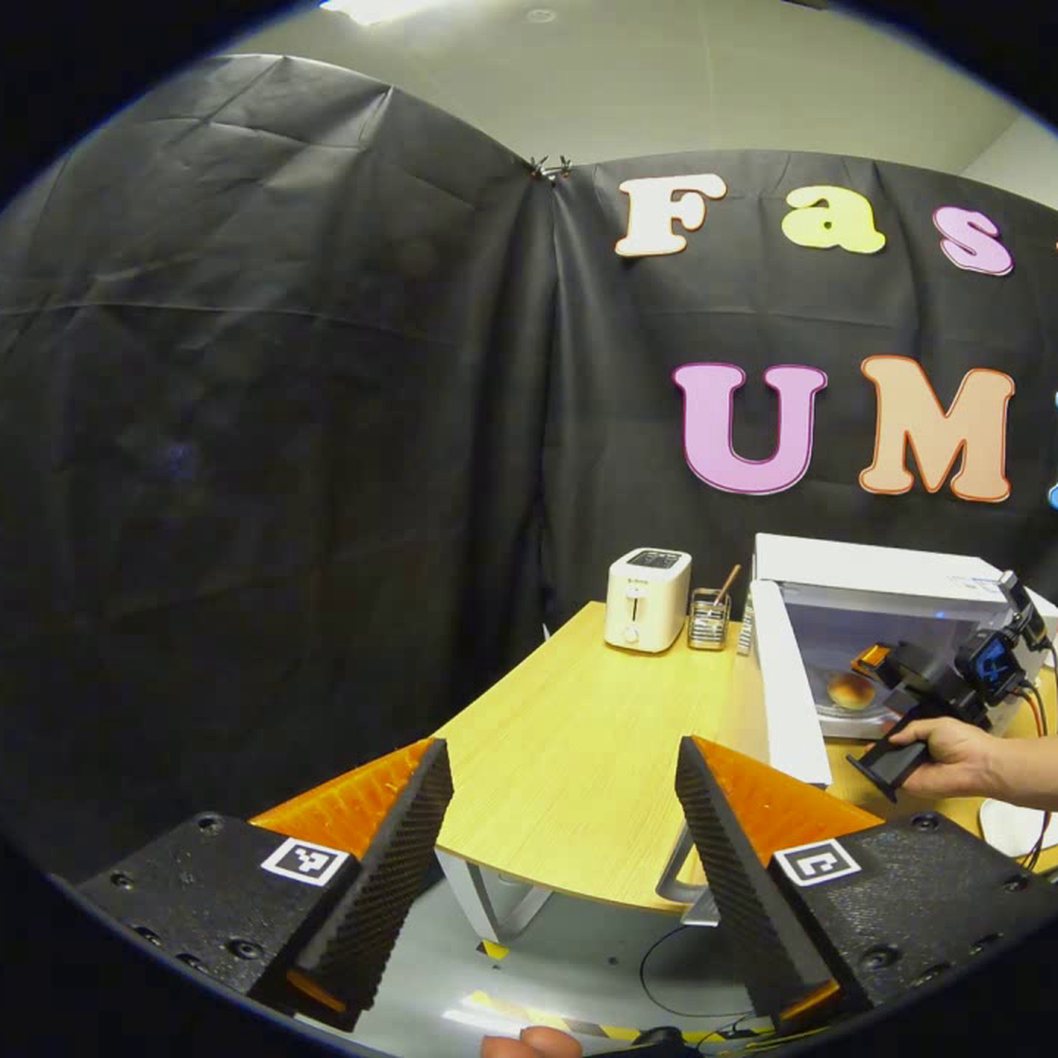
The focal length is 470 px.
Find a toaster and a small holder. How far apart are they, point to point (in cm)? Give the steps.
Toaster: pixel (647, 598), depth ≈ 73.9 cm
Small holder: pixel (710, 617), depth ≈ 77.9 cm
Difference across the image ≈ 12.9 cm
Depth difference = 77.9 − 73.9 = 4.0 cm
Distance = √(difference across the image² + depth difference²) = √(12.9² + 4.0²) = 13.5 cm
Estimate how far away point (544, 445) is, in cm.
102.3
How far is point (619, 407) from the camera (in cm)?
97.0
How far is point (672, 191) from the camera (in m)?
0.82
